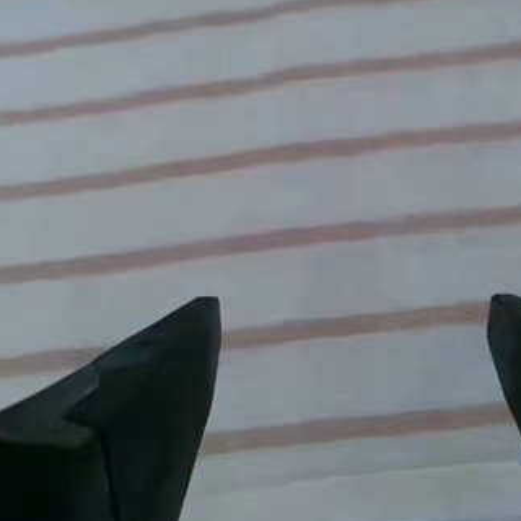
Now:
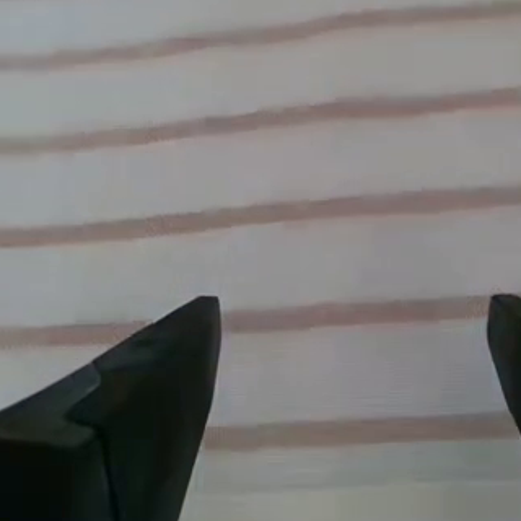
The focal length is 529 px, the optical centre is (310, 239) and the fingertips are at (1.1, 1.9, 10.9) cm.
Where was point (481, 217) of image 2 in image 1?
[428, 241]
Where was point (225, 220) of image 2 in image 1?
[198, 252]
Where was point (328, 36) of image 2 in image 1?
[281, 88]
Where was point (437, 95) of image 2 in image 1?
[380, 136]
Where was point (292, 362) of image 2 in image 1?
[271, 372]
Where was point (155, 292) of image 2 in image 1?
[135, 319]
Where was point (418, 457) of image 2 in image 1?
[398, 451]
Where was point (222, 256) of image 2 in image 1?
[198, 283]
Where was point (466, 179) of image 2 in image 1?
[411, 209]
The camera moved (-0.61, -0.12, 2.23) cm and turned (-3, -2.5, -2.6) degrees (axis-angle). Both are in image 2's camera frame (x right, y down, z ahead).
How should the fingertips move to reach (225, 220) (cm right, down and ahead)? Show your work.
Match in image 1: (198, 252)
Lens distortion: small
Corrected for the turn = (198, 252) rotated by (3, 2.5, 2.6) degrees = (222, 220)
Shift in x = 222 - 225 = -3 px, too small to triangulate
Depth by eye ~ 16.5 cm
Right of the camera = (x - centre x) * depth / focal length = (225 - 310) * 16.5 / 529 = -2.7 cm
Down from the camera = (y - centre y) * depth / focal length = (220 - 239) * 16.5 / 529 = -0.6 cm
Offset = (right, down, depth) - fingertips = (-2.7, -0.6, 16.5) - (1.1, 1.9, 10.9) = (-3.8, -2.5, 5.6) cm
Would the fingertips close on that exact spot? no
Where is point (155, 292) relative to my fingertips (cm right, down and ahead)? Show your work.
Match in image 1: (135, 319)
Lens distortion: small
Corrected for the turn = (135, 319) rotated by (3, 2.5, 2.6) degrees = (158, 283)
Shift in y = 283 - 292 = -9 px, too small to triangulate
Depth by eye ~ 16.2 cm
Right of the camera = (x - centre x) * depth / focal length = (155 - 310) * 16.2 / 529 = -4.7 cm
Down from the camera = (y - centre y) * depth / focal length = (292 - 239) * 16.2 / 529 = 1.6 cm
Offset = (right, down, depth) - fingertips = (-4.7, 1.6, 16.2) - (1.1, 1.9, 10.9) = (-5.8, -0.3, 5.3) cm
Would the fingertips close on that exact spot? no
